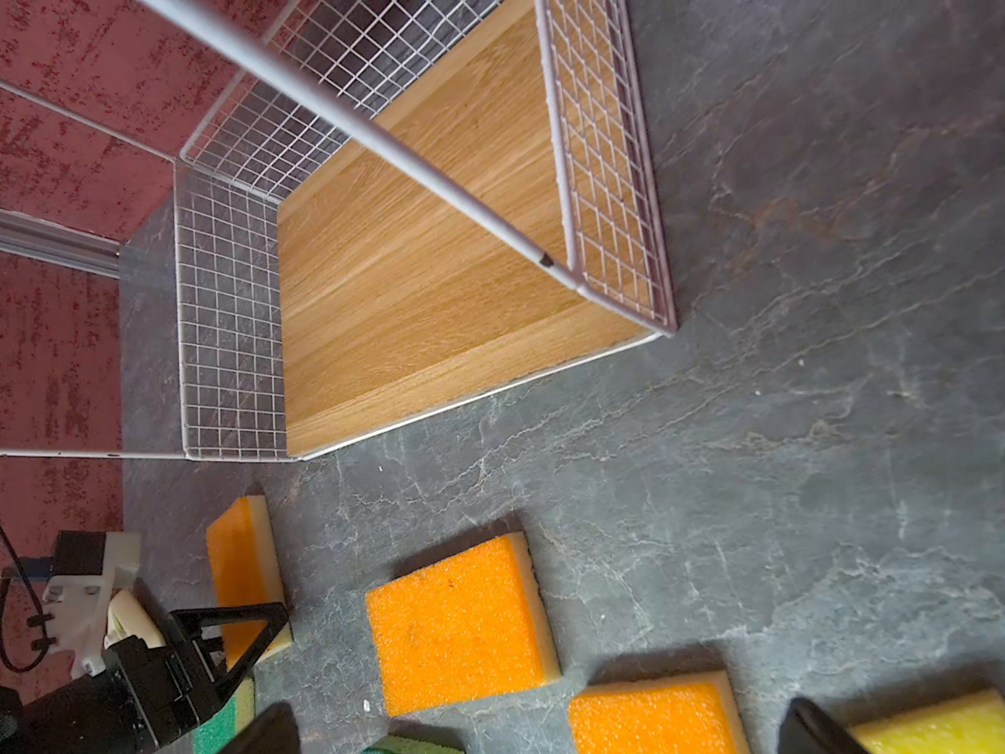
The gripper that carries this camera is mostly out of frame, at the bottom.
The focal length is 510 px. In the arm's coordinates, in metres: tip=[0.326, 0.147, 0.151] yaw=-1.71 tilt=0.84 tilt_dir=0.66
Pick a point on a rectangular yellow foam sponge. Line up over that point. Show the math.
Rectangular yellow foam sponge: at (958, 751)
Spot straight below the gripper: (745, 601)
Gap right in the image: about 0.064 m
Gap up in the image: about -0.030 m
Image right, in the arm's axes = (cos(yaw), sin(yaw)) = (cos(-1.71), sin(-1.71)) = (-0.139, -0.990)
Image up, in the arm's axes = (-sin(yaw), cos(yaw)) = (0.990, -0.139)
Move = gap right * image right + gap up * image up = 0.064 * (-0.139, -0.990) + (-0.030) * (0.990, -0.139) = (-0.039, -0.059) m
Goal = tip + move = (0.326, 0.147) + (-0.039, -0.059) = (0.287, 0.088) m
Distance to move = sqrt((-0.039)^2 + (-0.059)^2) = 0.071 m
Lined up before moving (within 0.02 m)? 0.071 >= 0.02, so no
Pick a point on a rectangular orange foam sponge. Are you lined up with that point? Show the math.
Rectangular orange foam sponge: at (461, 631)
Spot straight below the gripper: (745, 601)
Gap right in the image: about -0.135 m
Gap up in the image: about -0.027 m
Image right, in the arm's axes = (cos(yaw), sin(yaw)) = (cos(-1.71), sin(-1.71)) = (-0.139, -0.990)
Image up, in the arm's axes = (-sin(yaw), cos(yaw)) = (0.990, -0.139)
Move = gap right * image right + gap up * image up = -0.135 * (-0.139, -0.990) + (-0.027) * (0.990, -0.139) = (-0.008, 0.137) m
Goal = tip + move = (0.326, 0.147) + (-0.008, 0.137) = (0.318, 0.284) m
Distance to move = sqrt((-0.008)^2 + 0.137^2) = 0.137 m
Lined up (within 0.02 m)? 0.137 >= 0.02, so no
